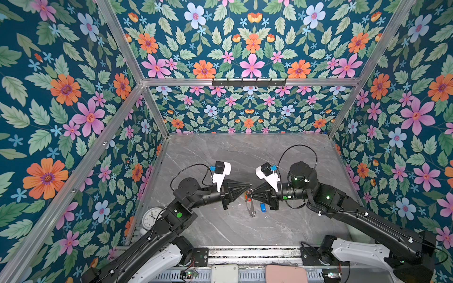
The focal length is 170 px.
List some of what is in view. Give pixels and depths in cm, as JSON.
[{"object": "white alarm clock", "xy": [152, 215], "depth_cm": 83.6}]
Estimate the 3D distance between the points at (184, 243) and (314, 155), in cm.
89.3
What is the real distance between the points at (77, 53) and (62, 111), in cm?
22.0
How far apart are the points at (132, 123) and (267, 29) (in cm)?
81.0
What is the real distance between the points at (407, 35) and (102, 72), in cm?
125.6
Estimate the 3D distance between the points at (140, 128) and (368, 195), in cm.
130.6
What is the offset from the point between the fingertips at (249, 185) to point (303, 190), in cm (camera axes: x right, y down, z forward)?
15.5, -0.1, -7.5
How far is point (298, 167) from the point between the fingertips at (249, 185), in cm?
17.3
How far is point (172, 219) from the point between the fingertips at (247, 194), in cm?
25.0
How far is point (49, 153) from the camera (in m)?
0.52
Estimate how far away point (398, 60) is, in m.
0.74
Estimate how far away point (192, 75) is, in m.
0.94
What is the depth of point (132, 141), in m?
0.91
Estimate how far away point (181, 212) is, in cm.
52.0
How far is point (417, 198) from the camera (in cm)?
67.3
